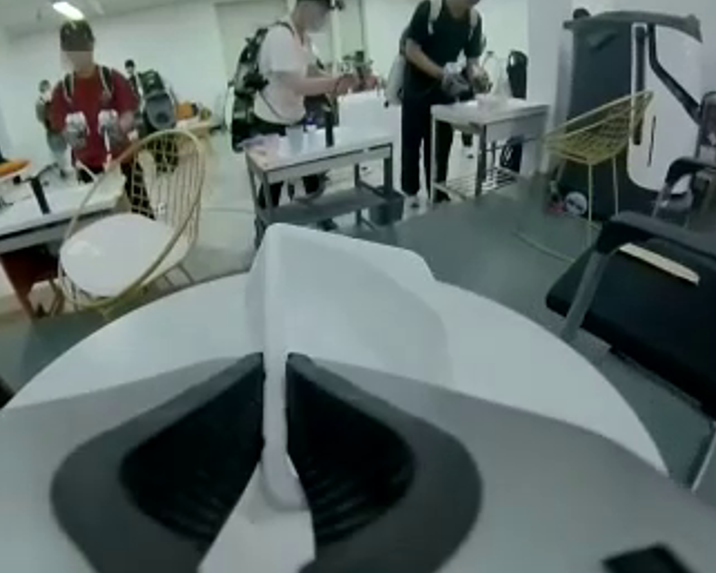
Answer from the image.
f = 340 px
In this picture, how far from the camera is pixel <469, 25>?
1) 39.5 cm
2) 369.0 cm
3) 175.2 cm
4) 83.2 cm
3) 175.2 cm
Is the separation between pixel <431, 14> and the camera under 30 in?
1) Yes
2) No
2) No
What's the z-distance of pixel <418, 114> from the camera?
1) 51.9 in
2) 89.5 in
2) 89.5 in
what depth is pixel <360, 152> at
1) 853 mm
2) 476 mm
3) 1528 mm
3) 1528 mm
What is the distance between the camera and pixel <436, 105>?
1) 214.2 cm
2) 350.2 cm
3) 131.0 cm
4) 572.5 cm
1) 214.2 cm
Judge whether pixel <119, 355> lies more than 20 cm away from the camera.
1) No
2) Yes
2) Yes
